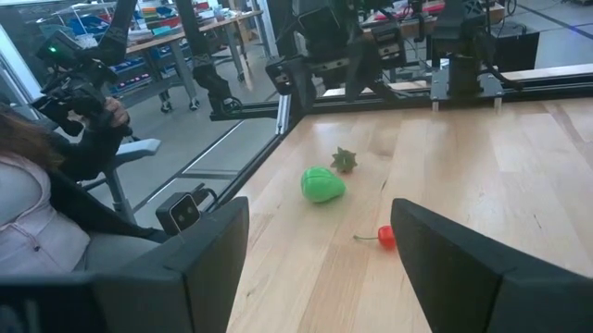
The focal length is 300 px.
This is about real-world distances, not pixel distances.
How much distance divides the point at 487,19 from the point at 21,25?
13.782 feet

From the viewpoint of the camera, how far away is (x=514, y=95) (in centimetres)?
56.9

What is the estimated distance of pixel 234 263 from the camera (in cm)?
8.4

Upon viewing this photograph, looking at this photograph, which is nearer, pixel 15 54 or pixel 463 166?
pixel 463 166

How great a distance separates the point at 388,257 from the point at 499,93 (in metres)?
0.445

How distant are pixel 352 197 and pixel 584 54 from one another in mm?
3678

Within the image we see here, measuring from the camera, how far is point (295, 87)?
1.345 ft

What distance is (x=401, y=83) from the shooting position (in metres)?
0.760

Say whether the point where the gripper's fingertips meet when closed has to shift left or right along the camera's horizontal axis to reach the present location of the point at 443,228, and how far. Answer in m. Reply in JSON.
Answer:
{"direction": "right", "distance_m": 0.029}

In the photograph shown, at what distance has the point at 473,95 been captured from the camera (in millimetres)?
585

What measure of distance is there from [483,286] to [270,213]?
376 mm

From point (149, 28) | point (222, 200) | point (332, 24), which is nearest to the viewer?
point (332, 24)

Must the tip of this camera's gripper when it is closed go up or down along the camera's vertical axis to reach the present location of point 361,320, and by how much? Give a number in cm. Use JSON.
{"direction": "down", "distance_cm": 11.9}

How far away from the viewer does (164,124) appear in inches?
161.35

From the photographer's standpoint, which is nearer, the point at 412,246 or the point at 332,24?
the point at 412,246

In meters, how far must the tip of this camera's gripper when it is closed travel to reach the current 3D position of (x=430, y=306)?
0.043

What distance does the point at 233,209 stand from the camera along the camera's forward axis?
0.290 feet

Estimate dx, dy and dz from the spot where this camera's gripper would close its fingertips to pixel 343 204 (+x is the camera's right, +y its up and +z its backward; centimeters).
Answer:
(5.5, -3.6, -30.1)

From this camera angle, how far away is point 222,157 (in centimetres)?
274.3

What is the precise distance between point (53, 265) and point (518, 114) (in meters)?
0.860

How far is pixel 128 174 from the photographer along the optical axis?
287.7 centimetres

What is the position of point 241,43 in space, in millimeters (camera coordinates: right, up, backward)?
(-900, 2049, -5021)

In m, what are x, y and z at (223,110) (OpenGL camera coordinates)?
(-0.200, 0.153, -0.843)

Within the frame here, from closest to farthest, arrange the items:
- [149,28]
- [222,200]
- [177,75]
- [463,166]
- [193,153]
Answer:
[463,166] → [222,200] → [193,153] → [149,28] → [177,75]

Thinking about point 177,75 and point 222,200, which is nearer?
point 222,200

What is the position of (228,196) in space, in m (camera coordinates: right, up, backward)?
(-0.109, -0.052, -0.491)

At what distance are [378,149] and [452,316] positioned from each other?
46.5cm
